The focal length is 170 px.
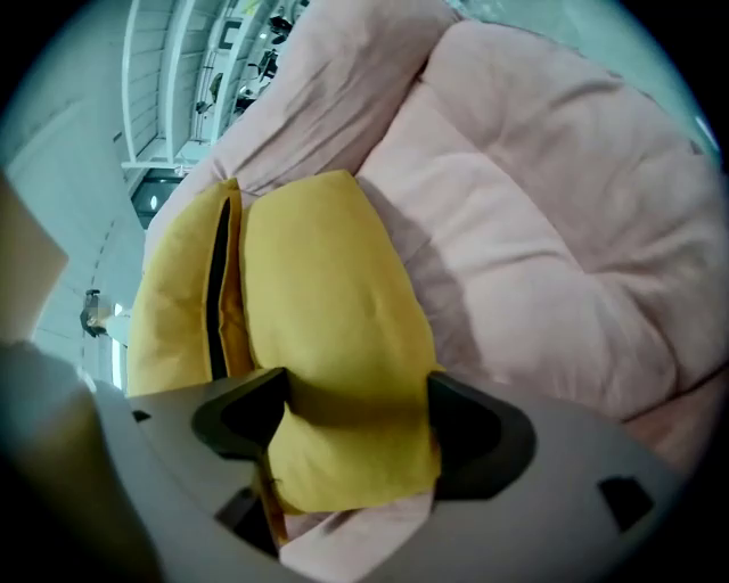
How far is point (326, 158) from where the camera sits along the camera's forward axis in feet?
0.661

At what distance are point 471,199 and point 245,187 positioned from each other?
324 mm

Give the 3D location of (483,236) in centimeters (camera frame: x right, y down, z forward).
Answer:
(12.2, -5.3, 14.0)

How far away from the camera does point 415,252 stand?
0.194 metres

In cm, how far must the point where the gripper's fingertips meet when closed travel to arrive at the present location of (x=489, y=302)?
14.0

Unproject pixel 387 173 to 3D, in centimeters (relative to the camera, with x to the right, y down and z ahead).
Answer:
(4.1, -15.4, 19.8)

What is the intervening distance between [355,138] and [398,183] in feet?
0.283

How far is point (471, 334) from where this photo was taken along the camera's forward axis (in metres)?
0.148

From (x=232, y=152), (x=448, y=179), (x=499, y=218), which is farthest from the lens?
(x=232, y=152)

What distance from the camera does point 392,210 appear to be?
206mm

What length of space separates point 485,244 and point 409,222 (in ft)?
0.296

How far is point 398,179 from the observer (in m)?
0.192

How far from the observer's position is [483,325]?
0.140 metres

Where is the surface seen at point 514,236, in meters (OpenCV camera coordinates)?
(0.141, -0.049, 0.119)

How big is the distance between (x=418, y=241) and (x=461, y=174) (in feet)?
0.294

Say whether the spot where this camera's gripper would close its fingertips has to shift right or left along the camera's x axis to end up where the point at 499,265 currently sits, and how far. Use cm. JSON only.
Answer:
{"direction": "right", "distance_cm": 13.7}

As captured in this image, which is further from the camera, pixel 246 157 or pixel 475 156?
pixel 246 157

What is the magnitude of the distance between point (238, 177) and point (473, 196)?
32.8 cm

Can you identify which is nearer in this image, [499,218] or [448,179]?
[499,218]

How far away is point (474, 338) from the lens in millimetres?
145

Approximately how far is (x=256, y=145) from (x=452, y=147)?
0.254 metres

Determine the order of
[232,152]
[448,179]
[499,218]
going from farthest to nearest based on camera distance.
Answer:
[232,152] → [448,179] → [499,218]

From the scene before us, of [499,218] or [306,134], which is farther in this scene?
[306,134]

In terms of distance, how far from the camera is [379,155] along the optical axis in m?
0.198

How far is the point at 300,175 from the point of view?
21.7cm

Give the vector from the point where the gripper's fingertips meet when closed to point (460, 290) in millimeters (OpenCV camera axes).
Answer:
(111, -53, 51)
